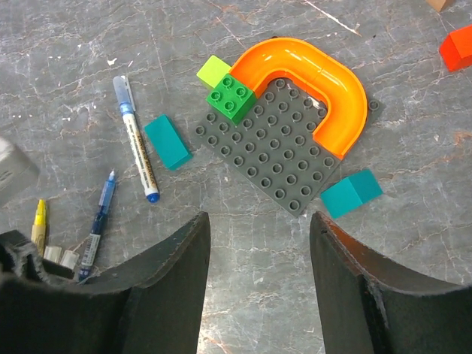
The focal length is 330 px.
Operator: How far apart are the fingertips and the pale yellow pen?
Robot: 27 cm
